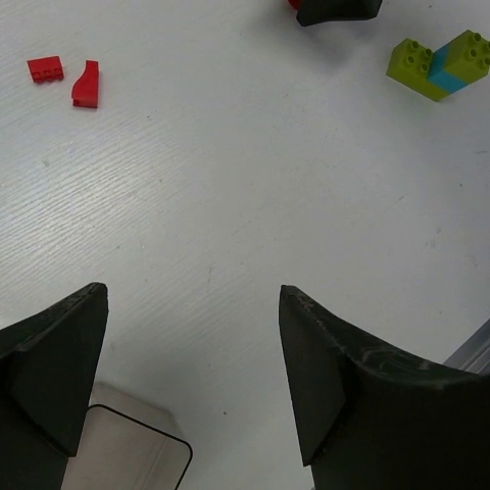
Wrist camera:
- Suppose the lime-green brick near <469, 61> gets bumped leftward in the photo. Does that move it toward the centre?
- Yes.
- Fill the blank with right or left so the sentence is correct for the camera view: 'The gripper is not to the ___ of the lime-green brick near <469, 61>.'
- Right.
